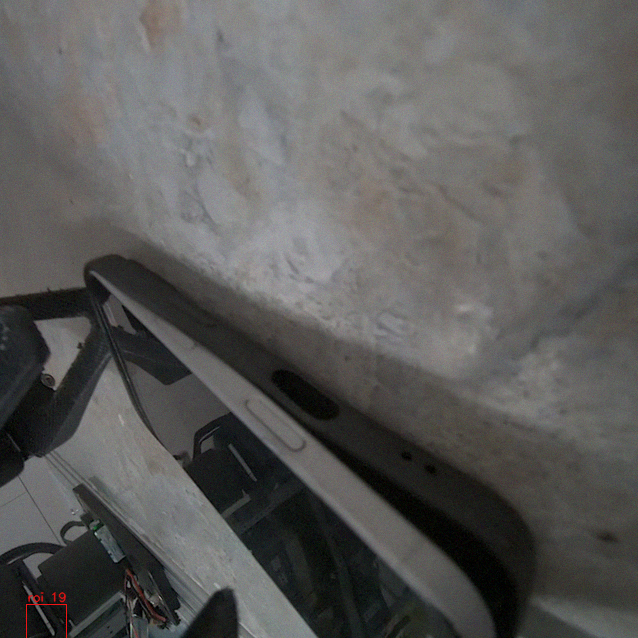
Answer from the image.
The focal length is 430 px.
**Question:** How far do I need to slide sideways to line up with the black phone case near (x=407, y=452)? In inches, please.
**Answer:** Right by 0.6 inches

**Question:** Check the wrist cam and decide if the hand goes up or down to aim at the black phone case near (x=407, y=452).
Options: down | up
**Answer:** up

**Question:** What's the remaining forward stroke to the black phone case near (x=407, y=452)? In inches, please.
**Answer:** 0.3 inches

